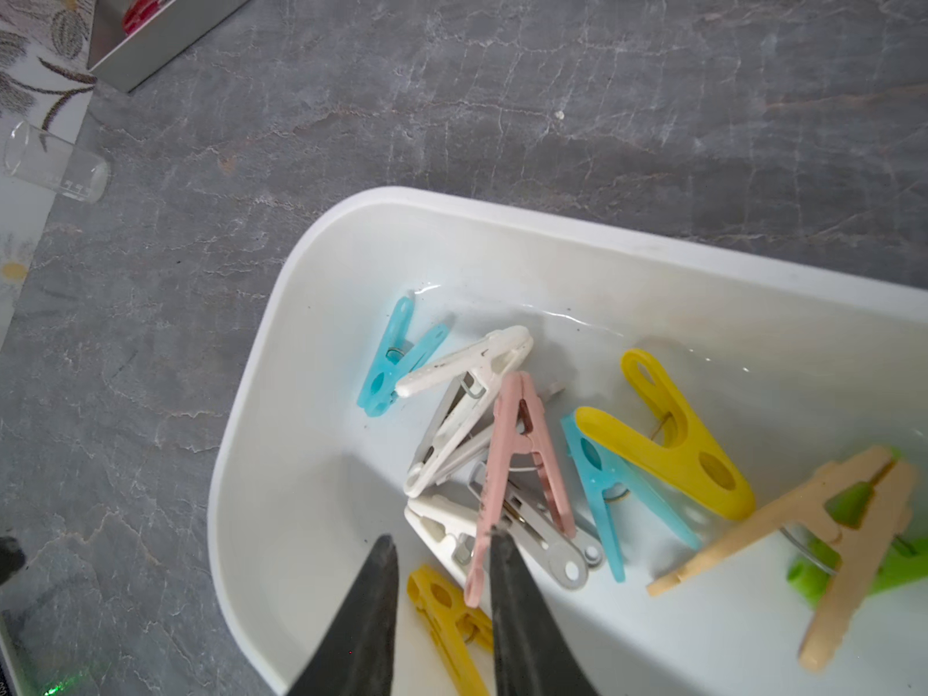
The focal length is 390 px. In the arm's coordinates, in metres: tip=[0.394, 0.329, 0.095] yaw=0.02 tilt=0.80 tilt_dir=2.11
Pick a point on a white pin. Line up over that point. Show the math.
White pin: at (479, 366)
Spot straight below the gripper: (499, 520)
Offset right in the image ≈ -0.008 m
Offset up in the image ≈ 0.052 m
Image right, in the arm's axes = (cos(yaw), sin(yaw)) = (cos(0.02), sin(0.02)) = (1.000, 0.020)
Image up, in the arm's axes = (-sin(yaw), cos(yaw)) = (-0.020, 1.000)
Move = offset right × image right + offset up × image up = -0.008 × (1.000, 0.020) + 0.052 × (-0.020, 1.000) = (-0.009, 0.052) m
New position = tip + move = (0.394, 0.329) + (-0.009, 0.052) = (0.385, 0.381) m
Distance to move = √((-0.009)² + 0.052²) = 0.053 m
Lined up before moving (within 0.02 m)? 0.053 ≥ 0.02, so no
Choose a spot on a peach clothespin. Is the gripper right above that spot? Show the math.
Peach clothespin: at (862, 544)
Spot straight below the gripper: (499, 520)
Offset right in the image ≈ 0.096 m
Offset up in the image ≈ 0.002 m
Image right, in the arm's axes = (cos(yaw), sin(yaw)) = (cos(0.02), sin(0.02)) = (1.000, 0.020)
Image up, in the arm's axes = (-sin(yaw), cos(yaw)) = (-0.020, 1.000)
Move = offset right × image right + offset up × image up = 0.096 × (1.000, 0.020) + 0.002 × (-0.020, 1.000) = (0.096, 0.004) m
New position = tip + move = (0.394, 0.329) + (0.096, 0.004) = (0.490, 0.333) m
Distance to move = √(0.096² + 0.004²) = 0.096 m
Lined up (within 0.02 m)? 0.096 ≥ 0.02, so no
